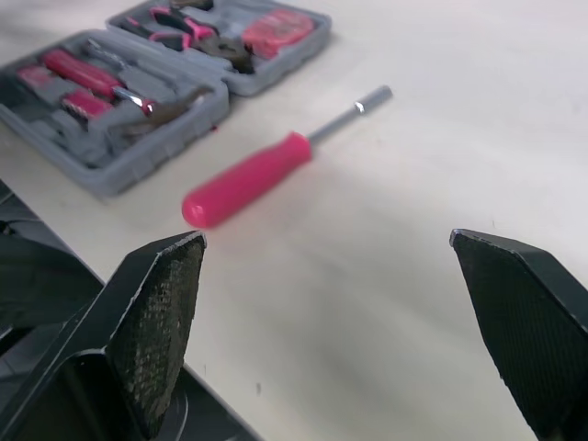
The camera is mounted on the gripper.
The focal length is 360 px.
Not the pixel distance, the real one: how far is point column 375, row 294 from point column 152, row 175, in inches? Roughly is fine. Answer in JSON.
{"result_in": 6}
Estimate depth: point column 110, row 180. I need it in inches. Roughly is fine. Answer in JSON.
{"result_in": 8}
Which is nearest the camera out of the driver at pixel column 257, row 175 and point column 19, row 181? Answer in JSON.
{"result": "driver at pixel column 257, row 175"}
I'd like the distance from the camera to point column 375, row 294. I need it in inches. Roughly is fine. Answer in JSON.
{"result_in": 7}
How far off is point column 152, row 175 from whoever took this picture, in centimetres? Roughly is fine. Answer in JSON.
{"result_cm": 23}
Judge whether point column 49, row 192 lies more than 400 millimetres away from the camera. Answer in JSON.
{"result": false}
